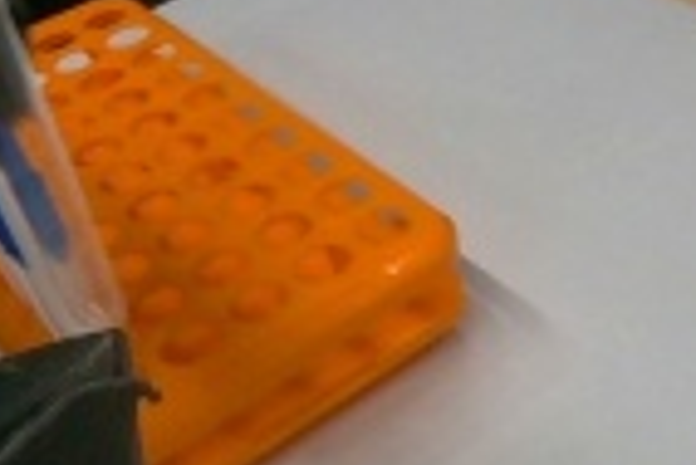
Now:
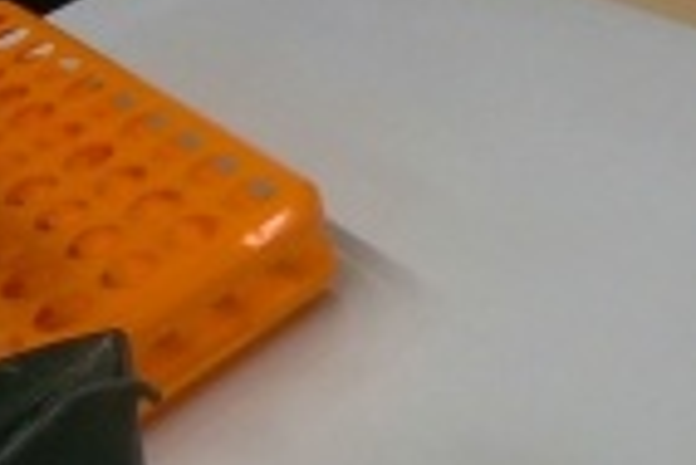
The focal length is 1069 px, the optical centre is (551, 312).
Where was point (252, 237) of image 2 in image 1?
[387, 273]
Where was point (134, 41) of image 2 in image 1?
[249, 45]
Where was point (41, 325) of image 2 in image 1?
[166, 354]
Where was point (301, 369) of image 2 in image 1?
[424, 410]
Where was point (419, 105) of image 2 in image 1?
[543, 128]
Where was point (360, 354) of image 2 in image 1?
[486, 399]
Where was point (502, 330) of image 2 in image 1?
[637, 382]
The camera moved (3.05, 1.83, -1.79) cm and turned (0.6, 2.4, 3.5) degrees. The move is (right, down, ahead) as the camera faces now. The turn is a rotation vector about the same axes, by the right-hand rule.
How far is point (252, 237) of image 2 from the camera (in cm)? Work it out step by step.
Same point in image 1: (387, 273)
Lens distortion: small
Corrected for the turn = (387, 273) rotated by (-0.6, -2.4, -3.5) degrees = (339, 295)
Shift in x = 339 - 252 = 87 px
Pixels from centre = 339 - 551 = -212 px
Depth = (focal length * move right - pixels from centre * move ahead) / shift = (1069 * 3.05 - (-212) * (-1.79)) / 87 = (3260.45 - 379.48) / 87 = 2880.97 / 87 = 33.1 cm
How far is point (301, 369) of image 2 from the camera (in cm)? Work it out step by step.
Same point in image 1: (424, 410)
Lens distortion: small
Corrected for the turn = (424, 410) rotated by (-0.6, -2.4, -3.5) degrees = (385, 431)
Shift in x = 385 - 301 = 84 px
Pixels from centre = 385 - 551 = -166 px
Depth = (focal length * move right - pixels from centre * move ahead) / shift = (1069 * 3.05 - (-166) * (-1.79)) / 84 = (3260.45 - 297.14) / 84 = 2963.31 / 84 = 35.3 cm
